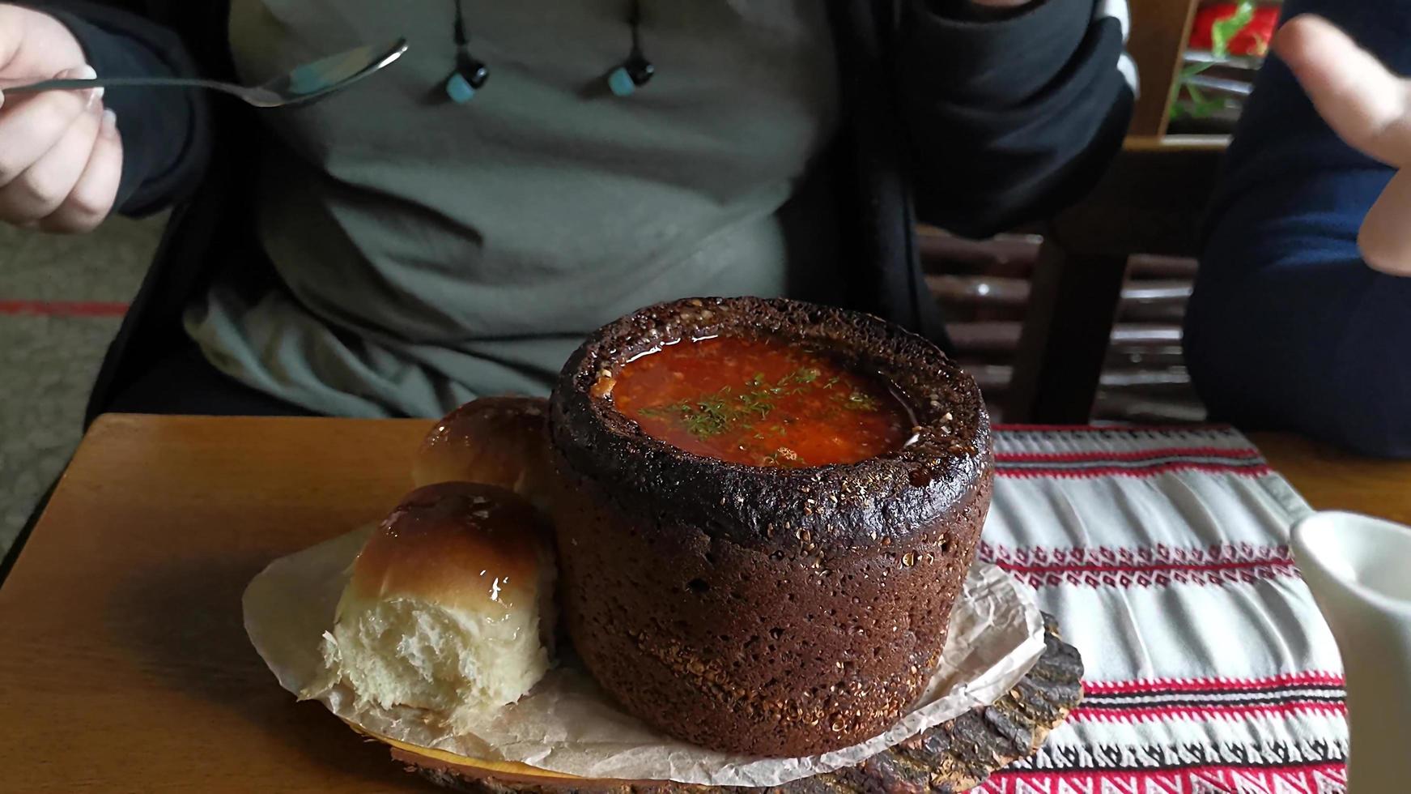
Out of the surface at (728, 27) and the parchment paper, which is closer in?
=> The parchment paper is the nearer one.
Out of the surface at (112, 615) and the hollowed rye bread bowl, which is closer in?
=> The hollowed rye bread bowl is the nearer one.
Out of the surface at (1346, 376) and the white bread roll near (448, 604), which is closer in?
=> The white bread roll near (448, 604) is the nearer one.
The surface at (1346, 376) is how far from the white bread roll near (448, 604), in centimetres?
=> They're about 41.4 centimetres apart.
